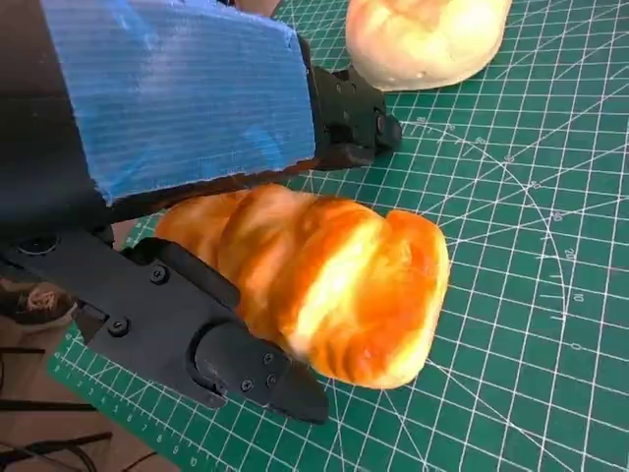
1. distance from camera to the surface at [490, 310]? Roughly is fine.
About 13 cm.
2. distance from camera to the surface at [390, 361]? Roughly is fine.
About 11 cm.
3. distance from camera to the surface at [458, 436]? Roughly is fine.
About 12 cm.
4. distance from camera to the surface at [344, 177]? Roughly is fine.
About 18 cm.
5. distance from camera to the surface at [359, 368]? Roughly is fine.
About 11 cm.
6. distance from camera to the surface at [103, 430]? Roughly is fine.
About 111 cm.
